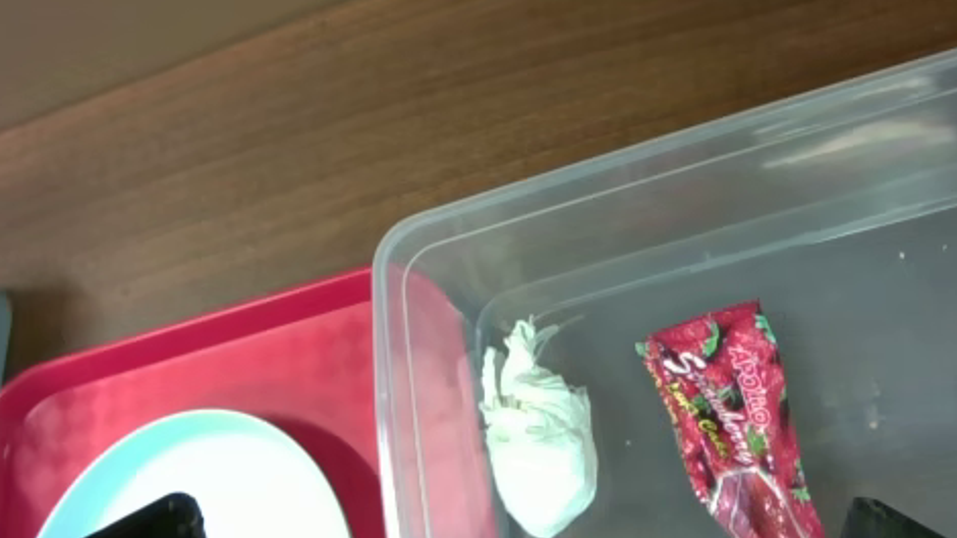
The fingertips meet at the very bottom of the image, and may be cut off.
Compute the distance along the gripper's forward axis from the finger tips to the white tissue. Report lengths in centimetres. Number only. -> 15.7
my fingertips and the red snack wrapper, less than 40 centimetres apart? -> yes
